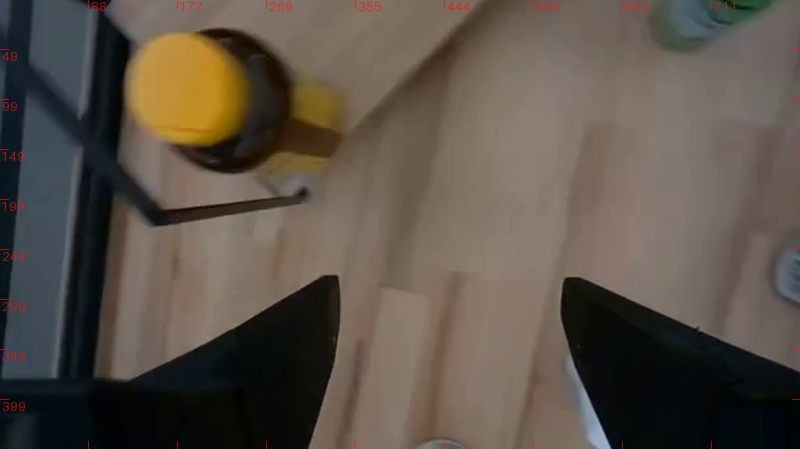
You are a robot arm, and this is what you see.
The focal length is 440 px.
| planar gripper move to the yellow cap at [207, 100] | 10.1 centimeters left; 4.1 centimeters up |
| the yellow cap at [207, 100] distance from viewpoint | 18.6 centimeters |
